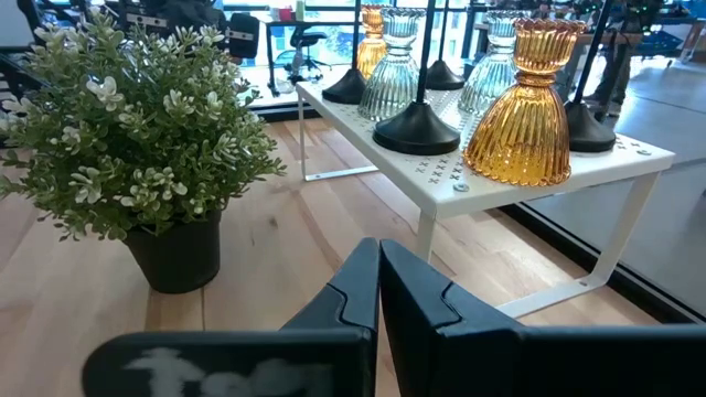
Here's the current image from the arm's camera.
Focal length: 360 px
<question>Using depth, how far is the spot at pixel x=499, y=22 from the spot at pixel x=195, y=227 (inches)?</question>
<answer>13</answer>
<question>The spot at pixel x=40, y=205 is how far from the spot at pixel x=505, y=297 (inches)?</question>
<answer>14</answer>
<question>the spot at pixel x=388, y=99 or the spot at pixel x=40, y=205 nearer to camera</question>
<answer>spot at pixel x=40, y=205</answer>
<question>Tell me which of the spot at pixel x=499, y=22 and the spot at pixel x=31, y=65 sits nearer to the lens.</question>
<answer>spot at pixel x=31, y=65</answer>
